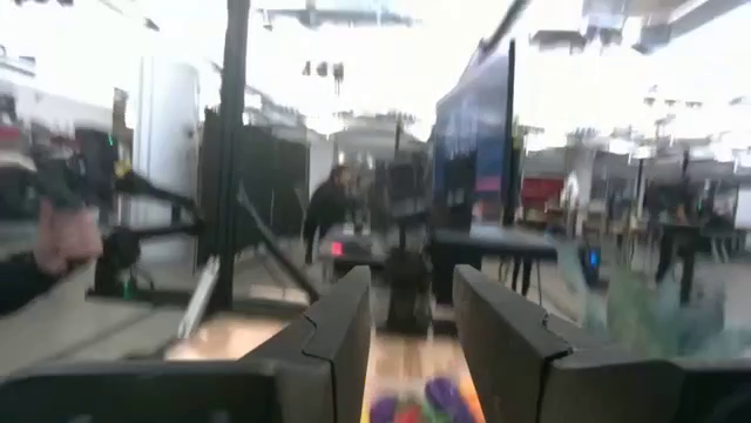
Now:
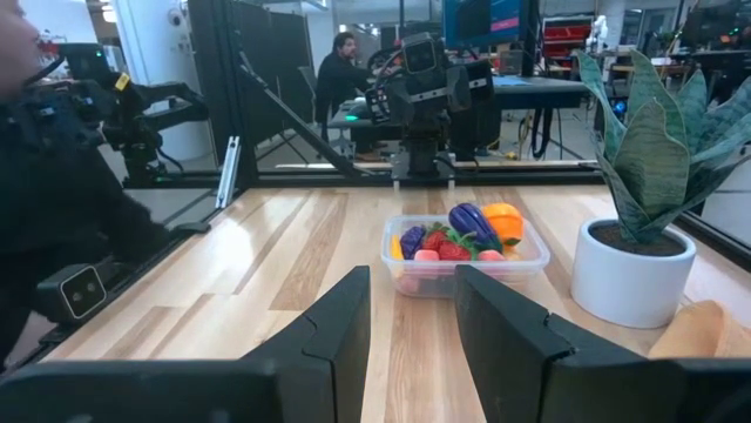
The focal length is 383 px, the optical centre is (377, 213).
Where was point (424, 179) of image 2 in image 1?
[401, 327]
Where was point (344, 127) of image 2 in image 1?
[328, 260]
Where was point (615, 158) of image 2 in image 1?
hidden
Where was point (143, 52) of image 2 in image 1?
[151, 157]
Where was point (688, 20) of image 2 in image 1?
[646, 192]
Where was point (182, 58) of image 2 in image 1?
[186, 166]
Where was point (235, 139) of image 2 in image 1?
[215, 262]
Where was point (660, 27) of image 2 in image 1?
[623, 192]
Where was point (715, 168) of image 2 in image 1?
hidden
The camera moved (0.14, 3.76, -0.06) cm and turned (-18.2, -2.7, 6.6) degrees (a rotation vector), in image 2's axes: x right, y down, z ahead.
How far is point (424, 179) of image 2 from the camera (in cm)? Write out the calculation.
In image 1: (401, 327)
Lens distortion: small
With the camera's turn undone = (401, 327) rotated by (18.2, 2.7, -6.6) degrees = (424, 198)
Shift in y = 198 - 179 = 19 px
Pixels from centre = 198 - 213 = -15 px
Depth = (focal length * move down - pixels from centre * move ahead) / shift = (383 * 3.76 - (-15) * (-0.06)) / 19 = (1440.08 - 0.9) / 19 = 1439.18 / 19 = 75.7 cm
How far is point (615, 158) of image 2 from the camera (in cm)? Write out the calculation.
In image 1: hidden, so can't triangulate
Estimated depth ≈ 33.9 cm
